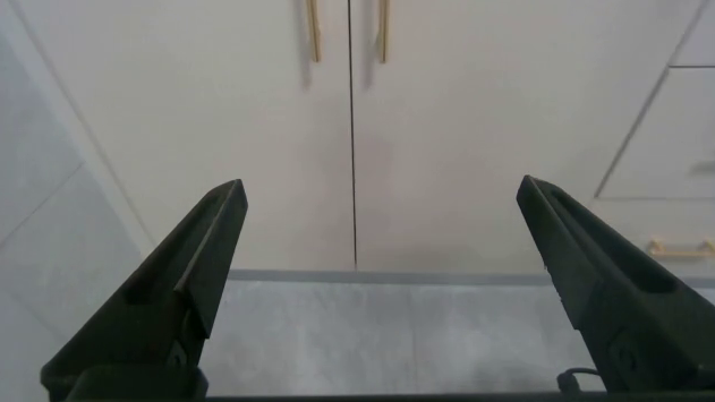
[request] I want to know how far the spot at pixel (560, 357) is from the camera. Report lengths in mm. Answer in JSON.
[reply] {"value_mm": 730}
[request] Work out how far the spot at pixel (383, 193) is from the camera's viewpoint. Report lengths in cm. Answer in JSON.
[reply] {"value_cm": 61.1}
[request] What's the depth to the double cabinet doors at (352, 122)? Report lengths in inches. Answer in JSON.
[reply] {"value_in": 20.6}
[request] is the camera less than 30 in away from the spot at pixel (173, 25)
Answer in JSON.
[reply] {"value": true}
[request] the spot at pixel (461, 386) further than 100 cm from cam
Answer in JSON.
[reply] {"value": false}
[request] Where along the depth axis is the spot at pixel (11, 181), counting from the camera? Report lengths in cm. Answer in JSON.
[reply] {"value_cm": 47.3}
